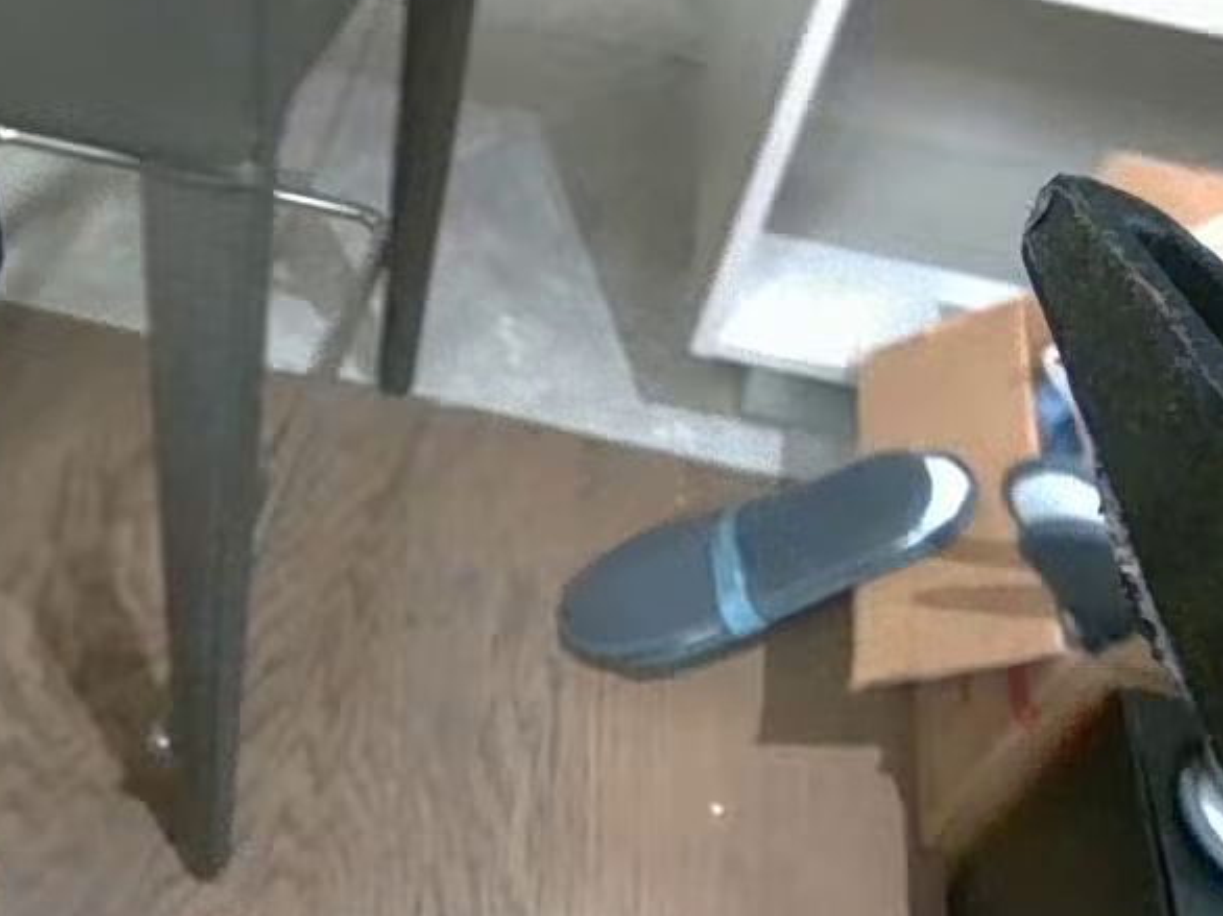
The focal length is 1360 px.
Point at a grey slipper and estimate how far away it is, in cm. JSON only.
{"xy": [746, 566], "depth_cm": 87.5}
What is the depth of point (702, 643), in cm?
87.8
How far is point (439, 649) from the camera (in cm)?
93.8
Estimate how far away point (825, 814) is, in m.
0.88
